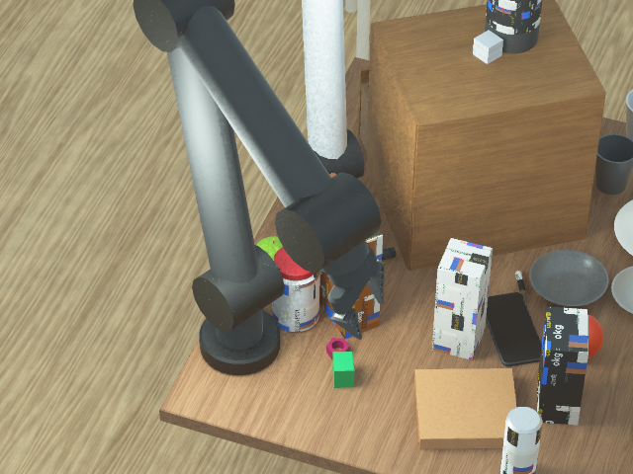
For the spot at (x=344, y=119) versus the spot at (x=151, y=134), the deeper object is the spot at (x=151, y=134).
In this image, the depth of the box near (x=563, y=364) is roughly 313 cm.
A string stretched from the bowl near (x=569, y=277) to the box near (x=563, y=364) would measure 34 cm.
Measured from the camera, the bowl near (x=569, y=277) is 345 cm away.
